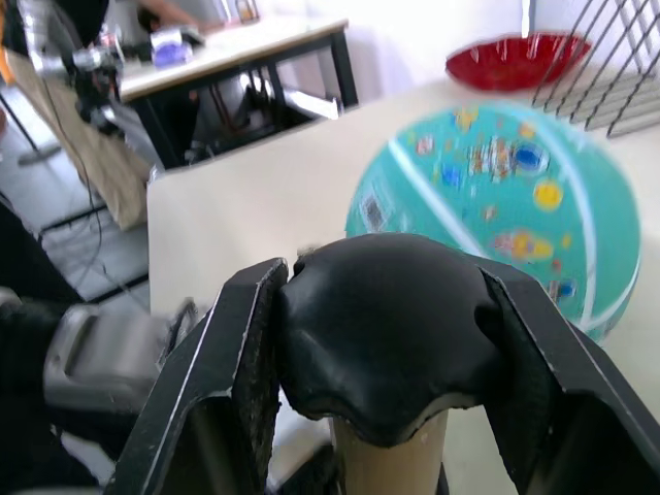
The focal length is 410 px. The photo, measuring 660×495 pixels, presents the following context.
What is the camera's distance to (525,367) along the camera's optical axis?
0.213ft

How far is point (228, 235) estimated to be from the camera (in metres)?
0.50

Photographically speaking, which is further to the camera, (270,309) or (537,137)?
(537,137)

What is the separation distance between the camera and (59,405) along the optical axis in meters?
0.25

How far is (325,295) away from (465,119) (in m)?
0.17

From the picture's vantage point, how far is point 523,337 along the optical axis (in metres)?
0.07

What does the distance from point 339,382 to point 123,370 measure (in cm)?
23.1

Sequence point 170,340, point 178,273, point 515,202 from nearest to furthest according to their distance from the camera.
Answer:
point 515,202 → point 170,340 → point 178,273

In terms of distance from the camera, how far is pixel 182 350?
0.07m

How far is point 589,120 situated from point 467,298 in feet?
1.83

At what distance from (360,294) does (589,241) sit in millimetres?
151

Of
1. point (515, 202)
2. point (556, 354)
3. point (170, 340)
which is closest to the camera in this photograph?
point (556, 354)

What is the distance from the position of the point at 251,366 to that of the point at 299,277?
2.0 centimetres

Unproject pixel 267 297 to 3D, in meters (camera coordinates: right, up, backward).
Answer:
(-0.011, -0.010, -0.077)

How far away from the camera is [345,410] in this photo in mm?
62

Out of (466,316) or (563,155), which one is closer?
(466,316)

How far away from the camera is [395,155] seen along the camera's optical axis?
0.709 ft

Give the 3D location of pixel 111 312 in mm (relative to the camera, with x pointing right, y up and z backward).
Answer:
(-144, -45, -267)

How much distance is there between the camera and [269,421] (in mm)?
73

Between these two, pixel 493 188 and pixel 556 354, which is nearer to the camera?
pixel 556 354

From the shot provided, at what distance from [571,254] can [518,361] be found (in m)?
0.13

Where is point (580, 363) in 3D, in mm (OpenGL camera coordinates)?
(39, -18, -61)

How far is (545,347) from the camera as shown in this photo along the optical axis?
0.06m
